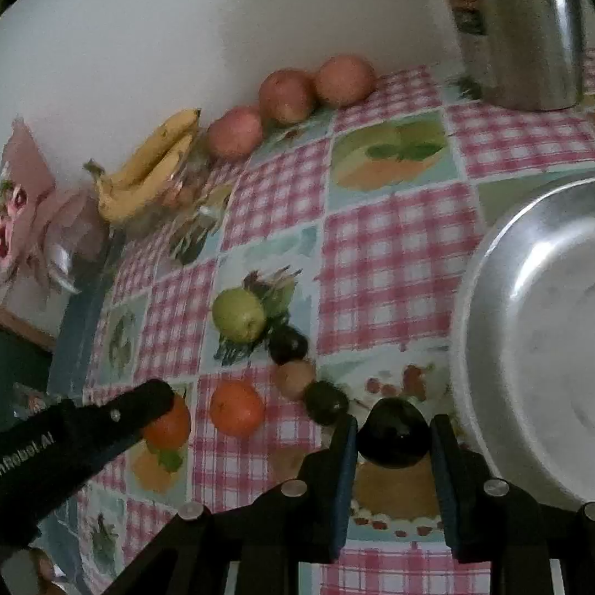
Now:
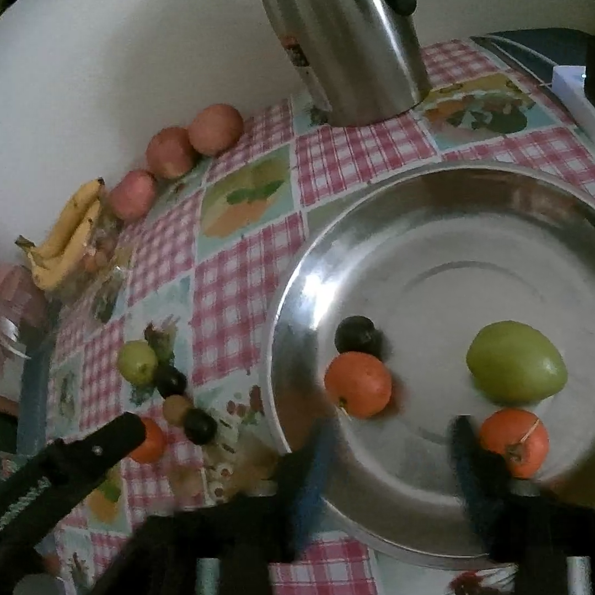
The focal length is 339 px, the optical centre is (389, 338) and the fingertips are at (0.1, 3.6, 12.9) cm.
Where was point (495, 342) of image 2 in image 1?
out of view
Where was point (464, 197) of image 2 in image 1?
out of view
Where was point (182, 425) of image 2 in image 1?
[301, 398]
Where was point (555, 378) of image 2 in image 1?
out of view
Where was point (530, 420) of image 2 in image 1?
out of view
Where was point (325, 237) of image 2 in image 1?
[524, 216]
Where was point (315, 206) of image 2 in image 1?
[486, 180]
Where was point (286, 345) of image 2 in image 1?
[478, 323]
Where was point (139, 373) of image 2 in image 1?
[243, 328]
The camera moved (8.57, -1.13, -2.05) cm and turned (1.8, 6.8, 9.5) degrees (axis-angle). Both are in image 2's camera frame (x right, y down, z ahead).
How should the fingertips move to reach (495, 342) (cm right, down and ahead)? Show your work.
Same point in image 1: out of view, so can't triangulate
Estimated depth ≈ 15.4 cm
Right of the camera ≈ 5.0 cm
Down from the camera ≈ 0.2 cm
From the fingertips = (right, down, depth) − fingertips = (5.0, 0.2, 15.4) − (0.1, 3.6, 12.9) = (4.9, -3.4, 2.5) cm
Between the fingers? no
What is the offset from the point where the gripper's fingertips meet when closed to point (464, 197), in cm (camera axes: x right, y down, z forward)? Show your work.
Same point in image 1: out of view, so can't triangulate
Estimated depth ≈ 20.6 cm
Right of the camera ≈ 5.0 cm
Down from the camera ≈ -9.3 cm
From the fingertips = (right, down, depth) − fingertips = (5.0, -9.3, 20.6) − (0.1, 3.6, 12.9) = (4.9, -12.9, 7.7) cm
Between the fingers? no
